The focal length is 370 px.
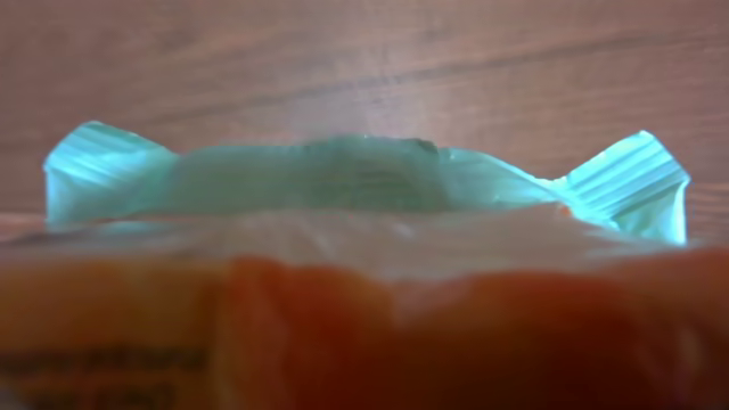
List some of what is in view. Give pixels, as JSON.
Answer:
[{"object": "teal-ended packet", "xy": [365, 181]}]

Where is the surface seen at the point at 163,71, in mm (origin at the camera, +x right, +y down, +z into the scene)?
(-144, -96, 262)

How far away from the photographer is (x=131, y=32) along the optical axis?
0.852 ft

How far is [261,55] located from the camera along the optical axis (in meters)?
0.269

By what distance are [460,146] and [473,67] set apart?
0.062 metres

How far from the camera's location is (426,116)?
11.05 inches

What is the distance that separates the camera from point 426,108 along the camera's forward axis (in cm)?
28.1

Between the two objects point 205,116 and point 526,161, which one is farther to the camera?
point 526,161

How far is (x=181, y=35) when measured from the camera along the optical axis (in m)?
0.263

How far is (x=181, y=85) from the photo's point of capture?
0.263 m

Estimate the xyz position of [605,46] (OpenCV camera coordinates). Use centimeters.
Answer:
(19.3, -12.9, 29.5)

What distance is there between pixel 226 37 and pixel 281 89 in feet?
0.179

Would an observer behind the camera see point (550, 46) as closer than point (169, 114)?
No

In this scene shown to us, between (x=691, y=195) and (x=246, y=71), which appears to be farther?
(x=691, y=195)

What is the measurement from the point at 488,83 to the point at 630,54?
124 mm

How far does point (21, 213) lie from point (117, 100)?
0.333ft

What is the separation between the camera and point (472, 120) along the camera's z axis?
0.284 metres

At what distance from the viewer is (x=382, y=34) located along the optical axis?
0.277 metres
